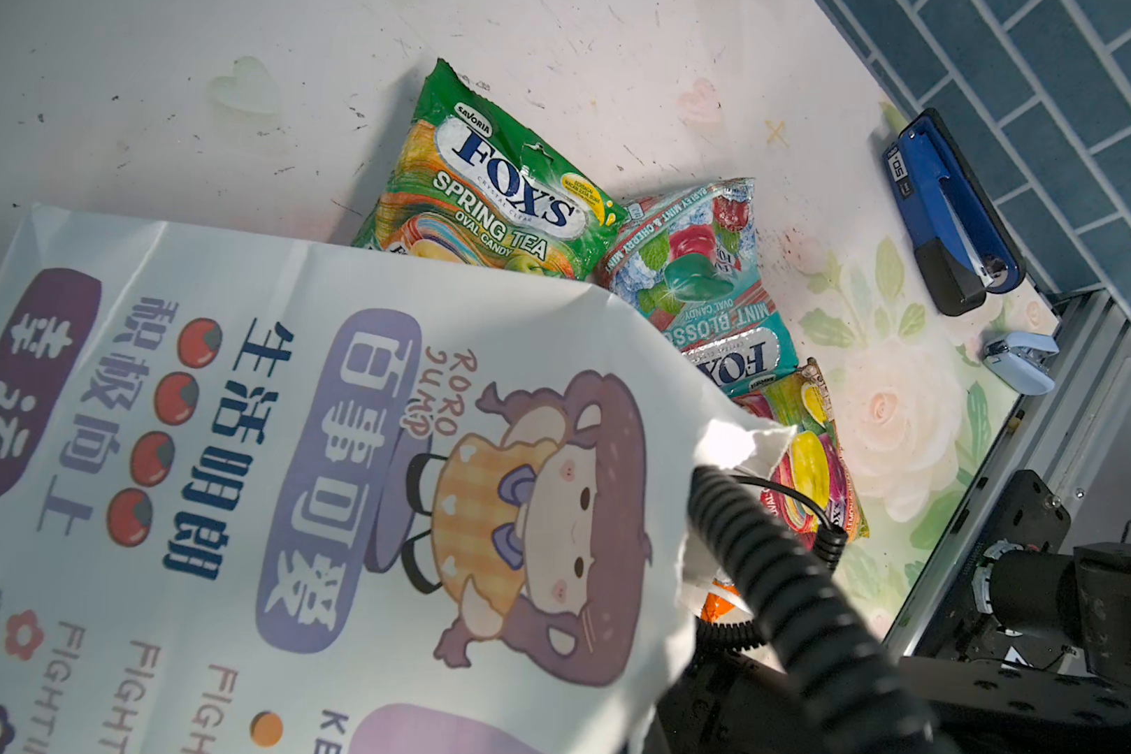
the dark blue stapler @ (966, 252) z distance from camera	0.397 m.
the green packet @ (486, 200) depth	0.269 m.
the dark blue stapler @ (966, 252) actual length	0.143 m.
